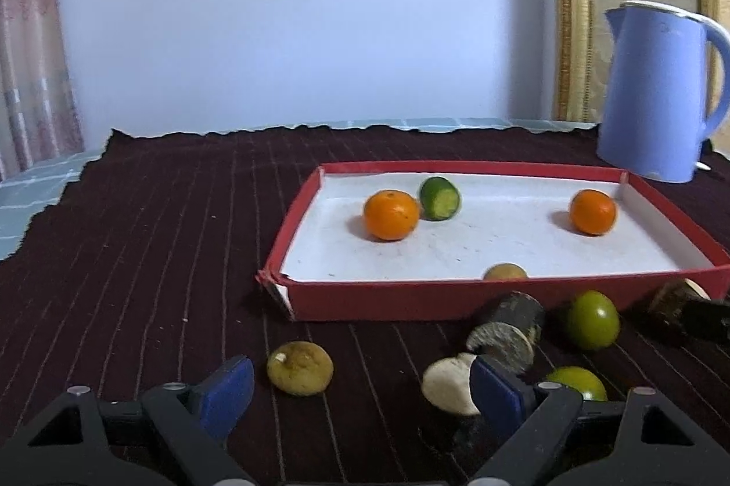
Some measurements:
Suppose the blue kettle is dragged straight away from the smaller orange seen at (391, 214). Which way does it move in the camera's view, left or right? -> right
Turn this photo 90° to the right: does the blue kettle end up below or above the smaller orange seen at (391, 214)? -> below
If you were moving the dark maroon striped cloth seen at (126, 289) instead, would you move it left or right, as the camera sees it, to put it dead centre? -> right
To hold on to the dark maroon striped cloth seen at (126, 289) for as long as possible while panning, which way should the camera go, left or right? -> left
